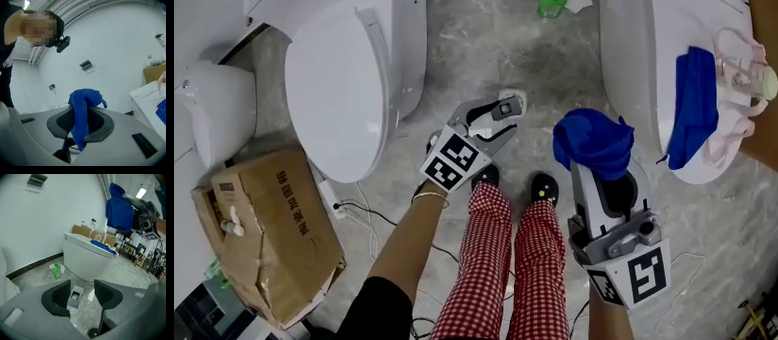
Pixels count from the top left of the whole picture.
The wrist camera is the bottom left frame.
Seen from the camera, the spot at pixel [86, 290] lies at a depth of 0.526 m.
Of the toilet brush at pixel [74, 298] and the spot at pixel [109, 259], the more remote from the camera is the spot at pixel [109, 259].
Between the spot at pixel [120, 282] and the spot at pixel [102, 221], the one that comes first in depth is the spot at pixel [120, 282].
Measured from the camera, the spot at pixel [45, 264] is 0.676 m away.
